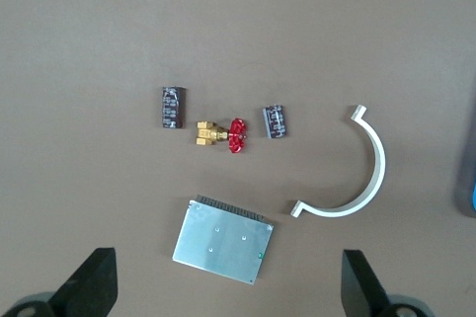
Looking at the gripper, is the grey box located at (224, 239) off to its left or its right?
Left
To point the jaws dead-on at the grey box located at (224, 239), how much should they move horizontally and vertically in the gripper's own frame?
3.3 cm left / 14.4 cm down
